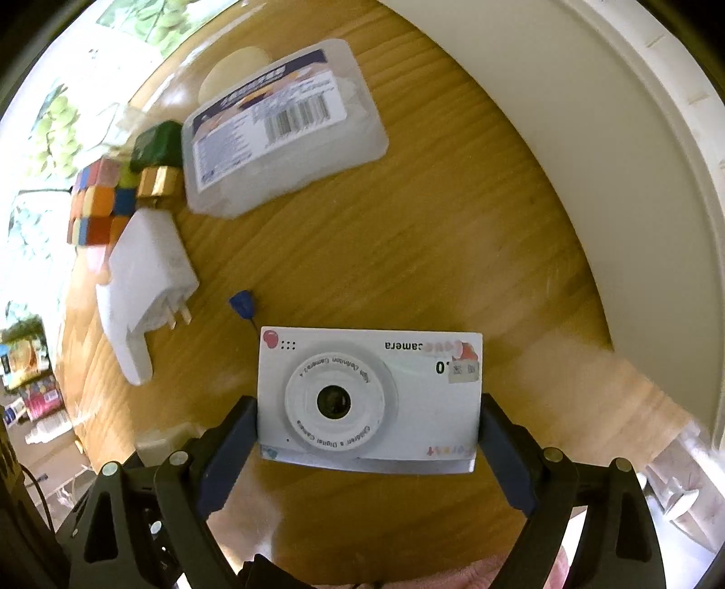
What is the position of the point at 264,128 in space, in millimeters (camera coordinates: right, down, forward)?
(-40, -74, 84)

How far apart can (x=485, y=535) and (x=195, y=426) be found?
22.1 centimetres

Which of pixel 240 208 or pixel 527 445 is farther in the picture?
pixel 240 208

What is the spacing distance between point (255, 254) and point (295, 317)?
39 millimetres

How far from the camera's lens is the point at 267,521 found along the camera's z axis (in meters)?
0.174

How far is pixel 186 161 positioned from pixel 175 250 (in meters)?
0.053

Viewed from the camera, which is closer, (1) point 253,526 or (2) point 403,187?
(2) point 403,187

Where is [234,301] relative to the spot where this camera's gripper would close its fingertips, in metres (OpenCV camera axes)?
(-0.067, -0.046, 0.000)

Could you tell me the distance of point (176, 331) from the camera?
152 mm

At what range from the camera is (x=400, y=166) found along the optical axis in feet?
0.361

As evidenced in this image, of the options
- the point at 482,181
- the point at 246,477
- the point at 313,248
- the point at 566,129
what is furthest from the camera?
the point at 246,477

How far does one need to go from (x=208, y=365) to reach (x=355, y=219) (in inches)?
4.78

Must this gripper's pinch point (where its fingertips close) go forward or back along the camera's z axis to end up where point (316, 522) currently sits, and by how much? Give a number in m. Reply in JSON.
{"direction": "forward", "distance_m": 0.033}

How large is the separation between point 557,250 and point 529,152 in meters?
0.048

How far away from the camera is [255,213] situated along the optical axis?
12.7cm

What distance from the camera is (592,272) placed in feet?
0.315

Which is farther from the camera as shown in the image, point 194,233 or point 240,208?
point 194,233

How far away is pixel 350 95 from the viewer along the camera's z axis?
0.077 meters

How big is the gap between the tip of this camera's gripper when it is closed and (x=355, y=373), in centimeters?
3.9

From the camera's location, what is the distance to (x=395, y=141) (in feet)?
0.354

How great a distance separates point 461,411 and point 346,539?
0.155 metres

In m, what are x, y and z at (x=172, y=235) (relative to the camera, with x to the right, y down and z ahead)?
(-0.112, -0.049, 0.127)

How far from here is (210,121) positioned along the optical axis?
87mm

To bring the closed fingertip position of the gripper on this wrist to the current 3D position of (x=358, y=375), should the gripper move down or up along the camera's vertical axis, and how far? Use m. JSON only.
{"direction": "up", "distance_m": 0.018}

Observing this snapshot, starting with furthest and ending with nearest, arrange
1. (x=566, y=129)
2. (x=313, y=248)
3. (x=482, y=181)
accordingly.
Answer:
(x=313, y=248) → (x=482, y=181) → (x=566, y=129)

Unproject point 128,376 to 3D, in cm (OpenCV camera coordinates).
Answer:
(-18.2, 4.3, 15.3)

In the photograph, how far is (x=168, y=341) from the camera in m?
0.156
